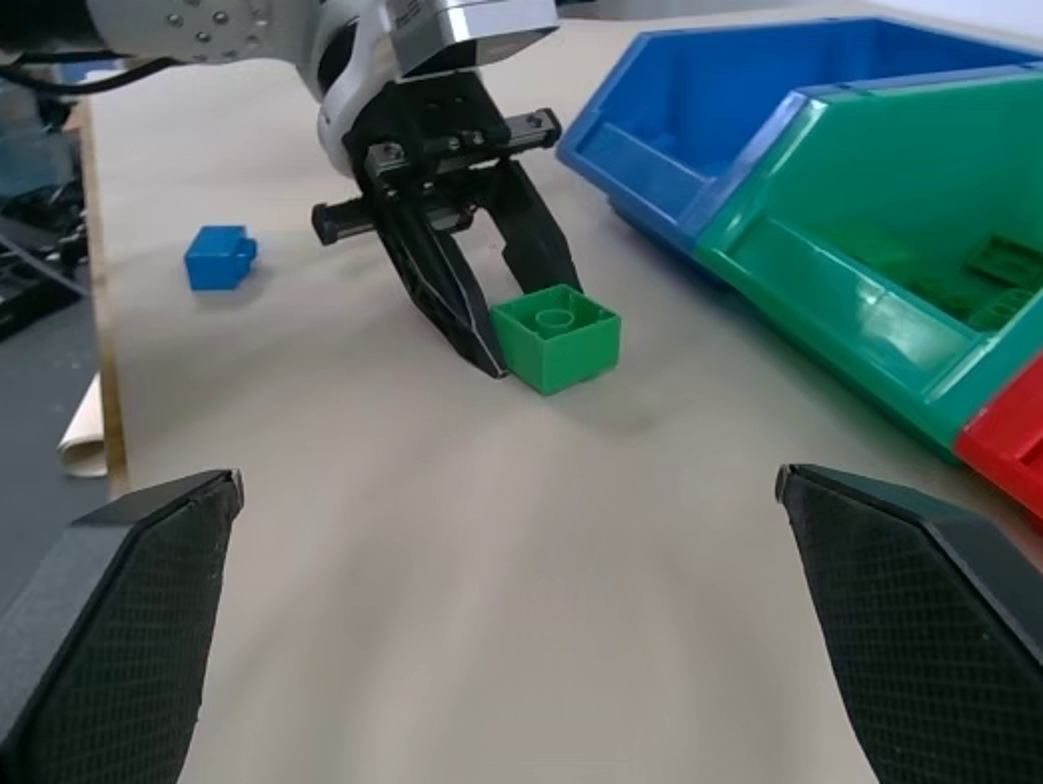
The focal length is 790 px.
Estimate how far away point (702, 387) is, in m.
0.264
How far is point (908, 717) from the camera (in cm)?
7.5
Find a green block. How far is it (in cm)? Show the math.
Position in the image: (556, 339)
Endpoints: (504, 355), (617, 317)
Size in the image = sqrt((617 - 504)**2 + (355 - 317)**2) = 119 px
Actual size ~ 4.0 cm
Distance from the camera = focal length * actual size / size in the image = 790 * 4.0 / 119 = 26.6 cm
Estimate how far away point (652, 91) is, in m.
0.361
